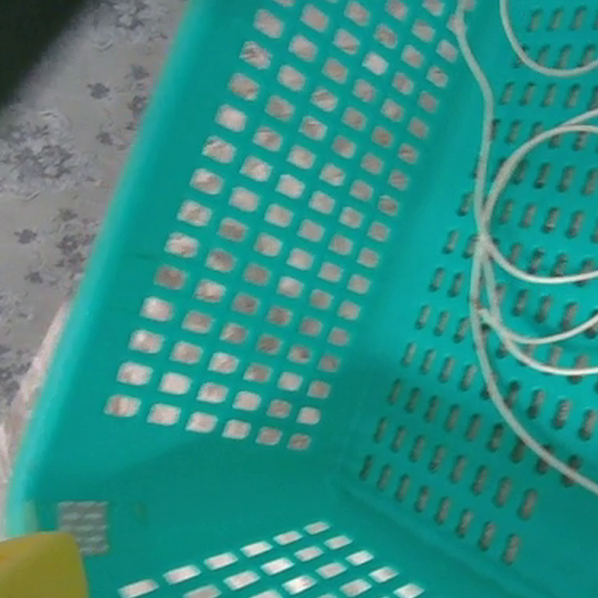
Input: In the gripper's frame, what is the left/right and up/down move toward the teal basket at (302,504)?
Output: 1.0 inches to the left, 3.3 inches down
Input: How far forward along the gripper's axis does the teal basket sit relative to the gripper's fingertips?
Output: approximately 4.1 inches
